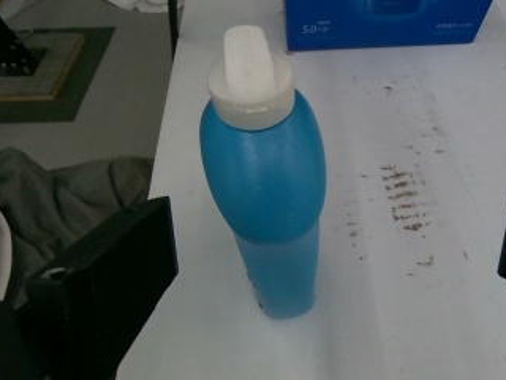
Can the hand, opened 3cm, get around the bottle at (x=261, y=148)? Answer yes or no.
No.

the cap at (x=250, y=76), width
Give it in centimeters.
Approx. 3.0cm.

